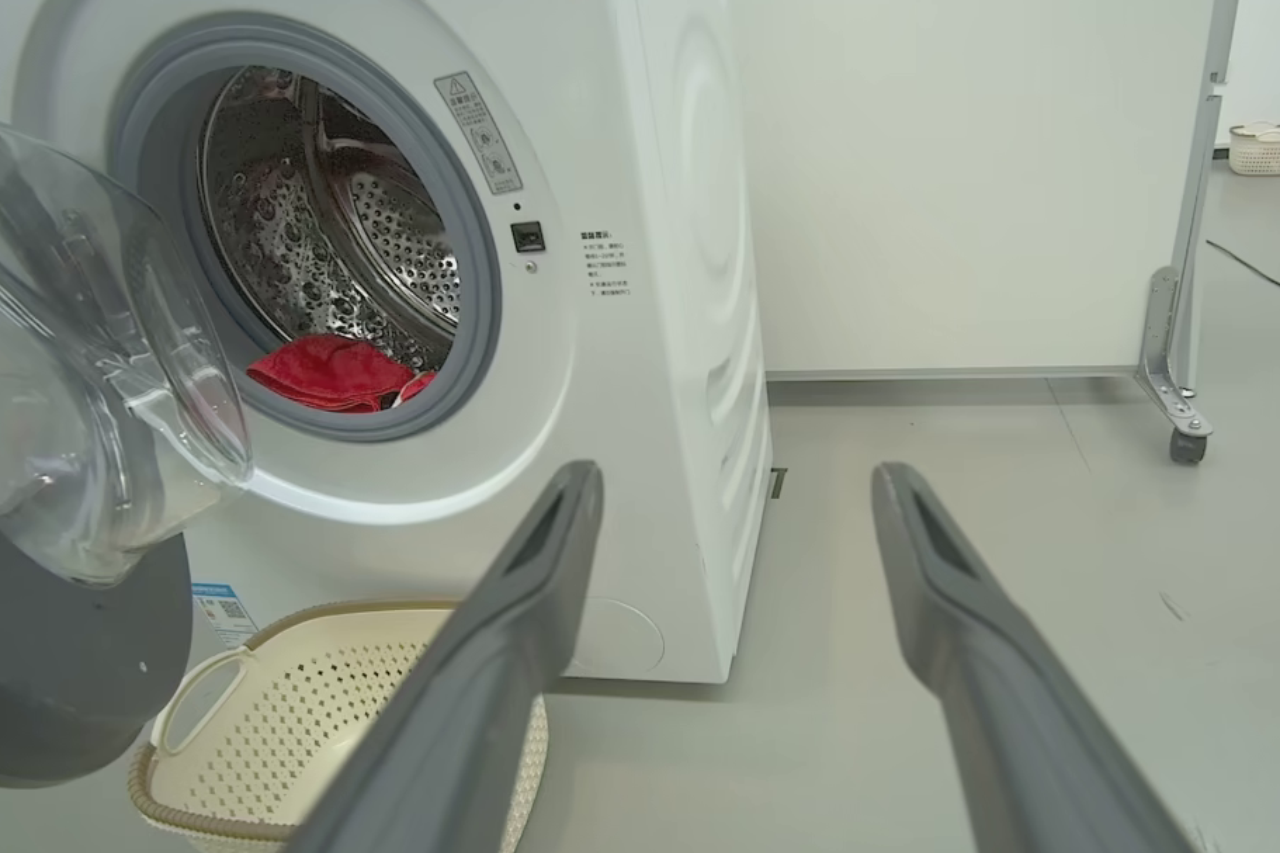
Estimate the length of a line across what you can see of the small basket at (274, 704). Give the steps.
True span ≈ 23.1 cm
Edges: (184, 833), (346, 604)
Apparent span = √((346 - 184)² + (833 - 604)²) = 281 px
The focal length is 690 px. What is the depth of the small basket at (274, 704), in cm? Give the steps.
Depth = focal length × true span / apparent span = 690 × 23.1 / 281 = 56.7 cm
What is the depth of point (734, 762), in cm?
61.6
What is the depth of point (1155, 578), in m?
0.750
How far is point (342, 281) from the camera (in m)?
0.668
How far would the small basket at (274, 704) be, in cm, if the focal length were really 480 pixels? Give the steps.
Depth = focal length × true span / apparent span = 480 × 23.1 / 281 = 39.5 cm
